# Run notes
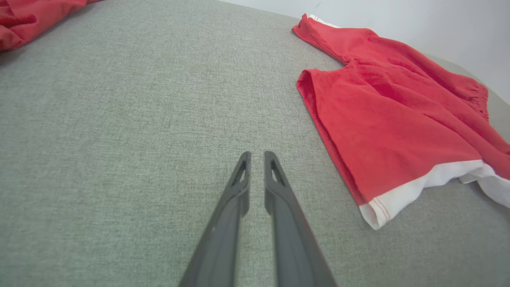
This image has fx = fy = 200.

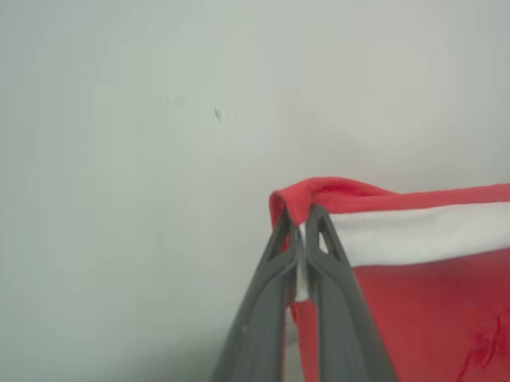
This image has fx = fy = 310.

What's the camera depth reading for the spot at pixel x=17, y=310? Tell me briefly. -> Maybe 13.2 in.
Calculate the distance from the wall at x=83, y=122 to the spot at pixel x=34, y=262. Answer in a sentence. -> It comes to 6.0 in.
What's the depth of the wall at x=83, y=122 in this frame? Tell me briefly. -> Approximately 10.6 in.
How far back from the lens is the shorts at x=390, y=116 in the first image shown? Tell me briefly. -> Around 7.7 in.
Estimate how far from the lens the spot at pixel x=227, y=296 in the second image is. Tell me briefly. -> Estimated at 16.2 in.
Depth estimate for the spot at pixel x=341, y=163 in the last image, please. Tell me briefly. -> Around 14.4 in.
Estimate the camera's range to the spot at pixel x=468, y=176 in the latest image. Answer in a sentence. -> I'd say 17.7 in.
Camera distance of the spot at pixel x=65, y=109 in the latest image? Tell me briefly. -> Approximately 10.4 in.
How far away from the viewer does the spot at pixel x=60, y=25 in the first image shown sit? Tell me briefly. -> Around 7.6 in.
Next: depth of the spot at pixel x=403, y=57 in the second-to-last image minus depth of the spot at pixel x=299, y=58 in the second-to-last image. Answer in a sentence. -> The spot at pixel x=403, y=57 in the second-to-last image sits 1.7 in further back.
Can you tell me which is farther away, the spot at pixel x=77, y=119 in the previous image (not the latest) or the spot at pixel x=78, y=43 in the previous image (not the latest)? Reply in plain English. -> The spot at pixel x=78, y=43 in the previous image (not the latest), by depth.
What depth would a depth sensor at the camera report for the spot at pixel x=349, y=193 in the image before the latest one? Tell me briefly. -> 6.4 in, roughly.
